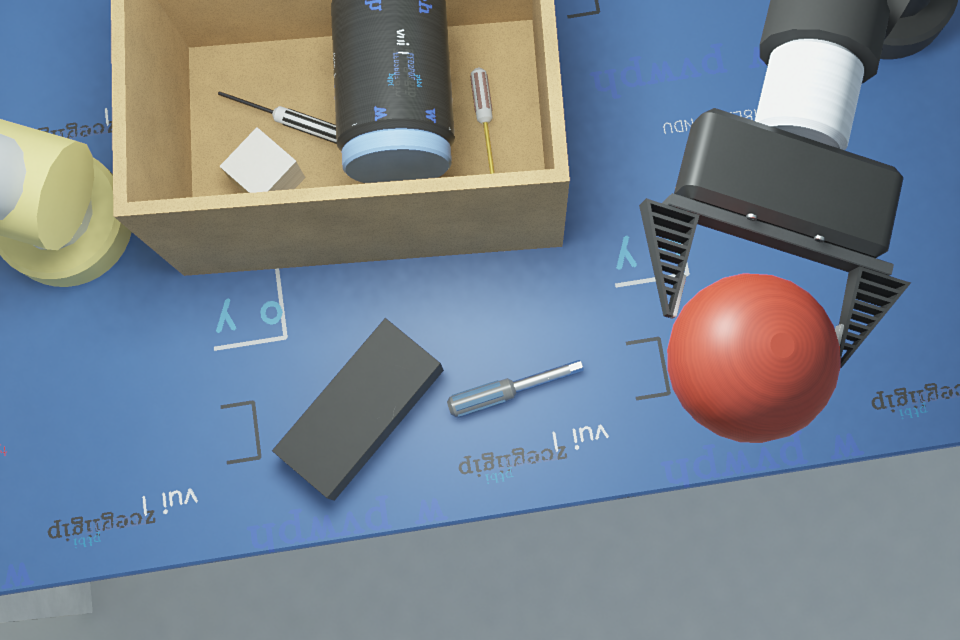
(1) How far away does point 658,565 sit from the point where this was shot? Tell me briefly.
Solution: 1.784 meters or so.
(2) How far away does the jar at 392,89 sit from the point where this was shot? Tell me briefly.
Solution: 0.845 meters or so.
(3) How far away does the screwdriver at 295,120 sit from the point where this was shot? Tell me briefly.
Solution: 0.985 meters or so.
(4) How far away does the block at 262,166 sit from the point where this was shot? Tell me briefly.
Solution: 0.948 meters or so.
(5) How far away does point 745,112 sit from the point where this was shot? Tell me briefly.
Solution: 0.989 meters or so.
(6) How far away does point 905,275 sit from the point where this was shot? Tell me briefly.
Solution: 0.958 meters or so.
